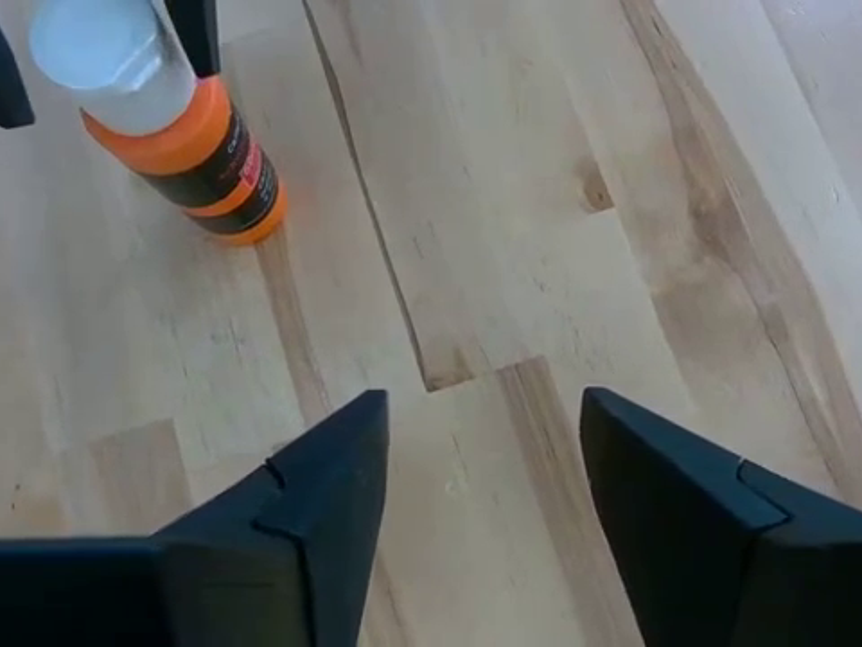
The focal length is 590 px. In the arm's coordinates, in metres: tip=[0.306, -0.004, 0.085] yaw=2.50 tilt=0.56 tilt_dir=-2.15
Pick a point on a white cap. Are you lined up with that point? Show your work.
White cap: at (105, 51)
Where the gripper would land: (482, 428)
Gap right in the picture ≈ -0.079 m
Gap up in the picture ≈ 0.074 m
Picture right, in the arm's axes = (cos(yaw), sin(yaw)) = (cos(2.50), sin(2.50)) = (-0.801, 0.598)
Picture up, in the arm's axes = (-sin(yaw), cos(yaw)) = (-0.598, -0.801)
Move = gap right × picture right + gap up × picture up = -0.079 × (-0.801, 0.598) + 0.074 × (-0.598, -0.801) = (0.019, -0.107) m
Goal = tip + move = (0.306, -0.004) + (0.019, -0.107) = (0.325, -0.111) m
Distance to move = √(0.019² + (-0.107)²) = 0.109 m
Lined up (within 0.02 m)? 0.109 ≥ 0.02, so no
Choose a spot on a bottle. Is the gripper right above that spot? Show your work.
Bottle: at (160, 114)
Where the gripper would land: (482, 428)
Gap right in the picture ≈ -0.076 m
Gap up in the picture ≈ 0.070 m
Picture right, in the arm's axes = (cos(yaw), sin(yaw)) = (cos(2.50), sin(2.50)) = (-0.801, 0.598)
Picture up, in the arm's axes = (-sin(yaw), cos(yaw)) = (-0.598, -0.801)
Move = gap right × picture right + gap up × picture up = -0.076 × (-0.801, 0.598) + 0.070 × (-0.598, -0.801) = (0.019, -0.102) m
Goal = tip + move = (0.306, -0.004) + (0.019, -0.102) = (0.325, -0.106) m
Distance to move = √(0.019² + (-0.102)²) = 0.104 m
Lined up (within 0.02 m)? 0.104 ≥ 0.02, so no
